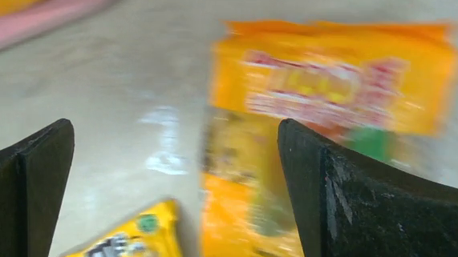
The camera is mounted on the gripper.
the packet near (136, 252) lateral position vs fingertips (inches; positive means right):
-1.2
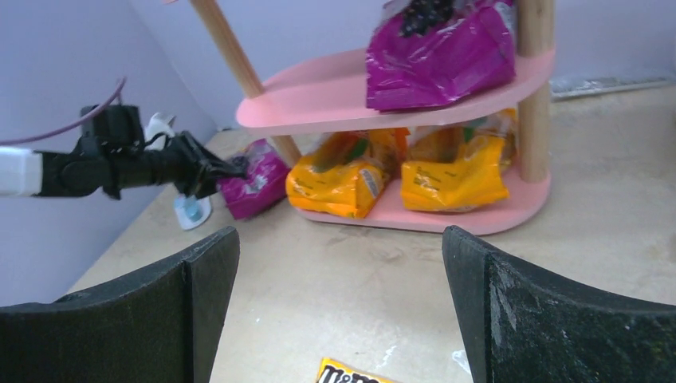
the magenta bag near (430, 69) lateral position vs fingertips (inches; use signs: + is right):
3.1
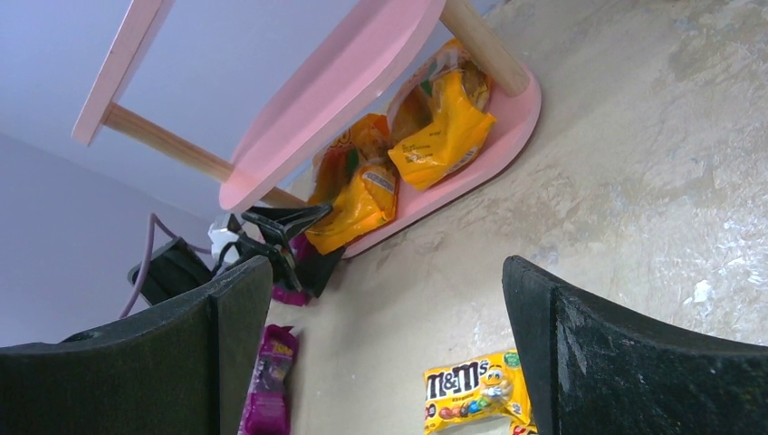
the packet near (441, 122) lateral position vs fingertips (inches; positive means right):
2.1
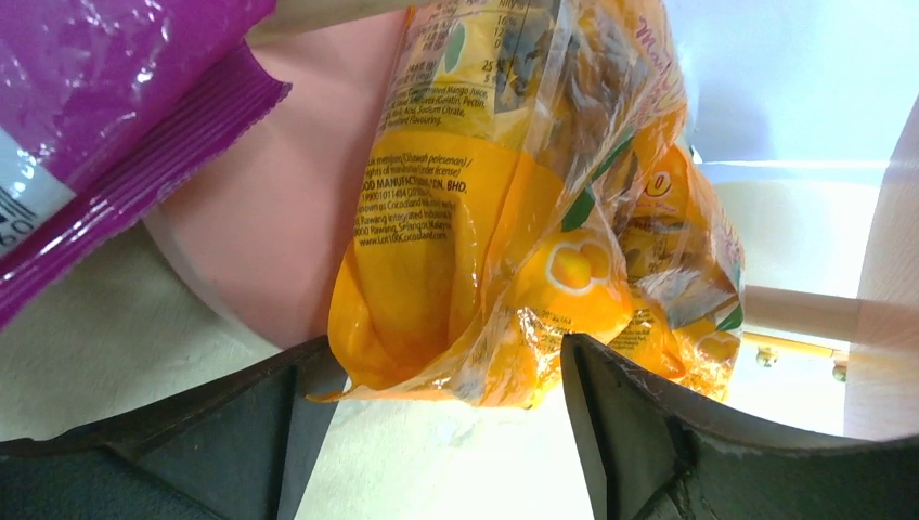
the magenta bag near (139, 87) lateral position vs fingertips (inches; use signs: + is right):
-1.6
